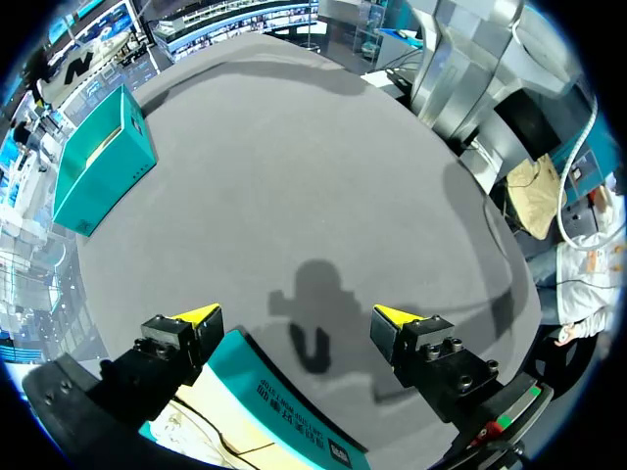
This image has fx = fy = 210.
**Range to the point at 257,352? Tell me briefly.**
Close to 281 mm.

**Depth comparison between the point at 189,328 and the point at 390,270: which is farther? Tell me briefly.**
the point at 390,270

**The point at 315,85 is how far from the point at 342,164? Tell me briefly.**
Straight line: 278 mm.

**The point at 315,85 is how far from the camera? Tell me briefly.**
The depth is 450 mm.

